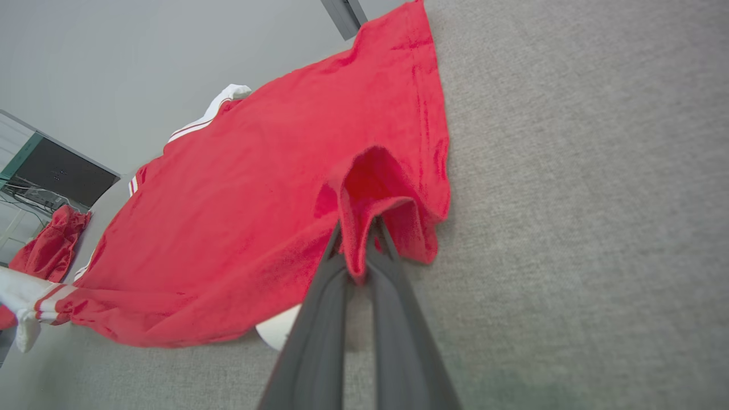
Prompt: how much behind the spot at pixel (416, 215) is the spot at pixel (248, 37)
Response: 46.7 cm.

Prompt: How far back from the lens is the spot at pixel (133, 368)?
Response: 20.1 cm.

Prompt: camera to the spot at pixel (147, 342) distance pls
Response: 19.1 cm.

Prompt: How much is the distance from the spot at pixel (416, 215) to the spot at pixel (465, 102)?
Response: 8.9 cm.

